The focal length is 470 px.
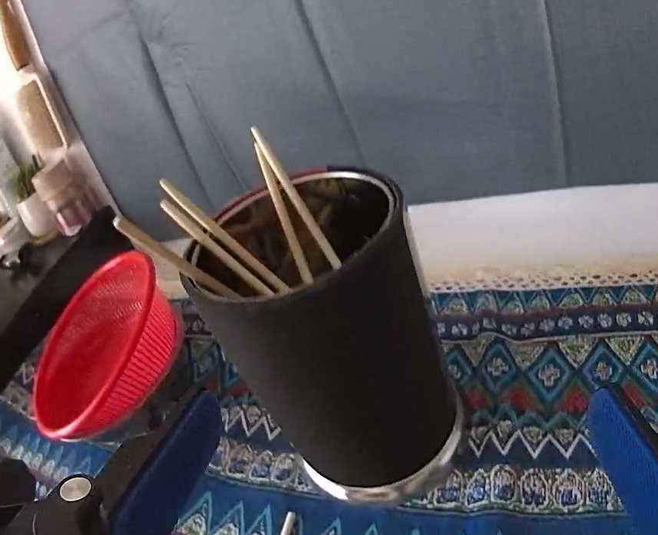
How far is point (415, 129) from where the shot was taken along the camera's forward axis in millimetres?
426

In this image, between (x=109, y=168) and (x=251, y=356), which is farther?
(x=109, y=168)

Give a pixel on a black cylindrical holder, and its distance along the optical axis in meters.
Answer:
(338, 339), 0.184 meters

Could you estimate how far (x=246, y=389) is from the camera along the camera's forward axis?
368mm

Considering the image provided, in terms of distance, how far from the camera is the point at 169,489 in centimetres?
8.8

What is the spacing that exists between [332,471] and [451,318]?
15.7 cm

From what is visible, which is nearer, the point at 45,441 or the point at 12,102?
the point at 45,441

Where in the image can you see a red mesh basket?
(104,350)

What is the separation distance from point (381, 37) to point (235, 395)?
32.6 cm

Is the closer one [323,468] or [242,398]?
[323,468]

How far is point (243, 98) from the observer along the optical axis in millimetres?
460

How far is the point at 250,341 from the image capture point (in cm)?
18.8

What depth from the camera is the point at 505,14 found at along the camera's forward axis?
0.327 metres

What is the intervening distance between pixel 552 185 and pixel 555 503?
309mm

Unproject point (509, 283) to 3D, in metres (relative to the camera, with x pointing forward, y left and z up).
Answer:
(0.358, -0.145, -0.014)

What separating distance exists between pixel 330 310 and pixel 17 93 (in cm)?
63.4

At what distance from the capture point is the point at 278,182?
9.89 inches

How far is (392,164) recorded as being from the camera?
459mm

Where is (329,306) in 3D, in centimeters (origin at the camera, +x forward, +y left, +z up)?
(17.4, 0.0, -1.5)
